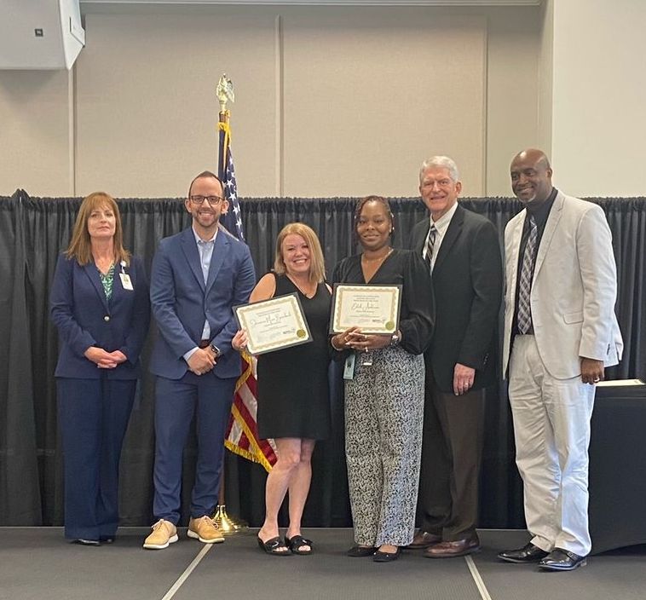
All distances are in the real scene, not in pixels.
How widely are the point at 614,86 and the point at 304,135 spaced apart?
1.89 meters

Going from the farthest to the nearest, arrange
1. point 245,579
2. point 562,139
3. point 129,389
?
point 562,139, point 129,389, point 245,579

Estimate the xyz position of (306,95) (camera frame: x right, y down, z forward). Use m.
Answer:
(-0.11, -1.30, 5.51)

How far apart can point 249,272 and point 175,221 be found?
891 mm

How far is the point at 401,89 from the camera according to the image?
18.0ft

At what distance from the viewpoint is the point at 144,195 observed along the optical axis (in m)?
5.48

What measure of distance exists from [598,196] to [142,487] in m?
3.05

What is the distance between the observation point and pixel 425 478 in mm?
4215

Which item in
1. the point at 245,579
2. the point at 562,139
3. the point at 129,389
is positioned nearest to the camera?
the point at 245,579

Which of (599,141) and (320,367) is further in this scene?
(599,141)

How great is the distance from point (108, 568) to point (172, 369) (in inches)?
36.7

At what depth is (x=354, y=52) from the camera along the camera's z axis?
18.0ft

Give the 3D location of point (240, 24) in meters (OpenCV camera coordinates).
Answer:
(-0.52, -1.76, 5.49)

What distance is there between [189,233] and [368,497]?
1531 millimetres

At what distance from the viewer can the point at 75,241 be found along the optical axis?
13.8ft

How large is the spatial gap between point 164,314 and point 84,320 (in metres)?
0.42

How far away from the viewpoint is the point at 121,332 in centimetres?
419

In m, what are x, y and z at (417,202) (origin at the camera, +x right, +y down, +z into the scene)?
(0.53, -0.55, 4.85)

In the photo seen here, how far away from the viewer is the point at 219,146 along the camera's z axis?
15.5 ft

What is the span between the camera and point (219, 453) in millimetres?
4207

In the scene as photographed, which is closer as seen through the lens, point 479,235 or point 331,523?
point 479,235

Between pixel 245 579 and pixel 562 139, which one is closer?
pixel 245 579

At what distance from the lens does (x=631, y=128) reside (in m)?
4.97
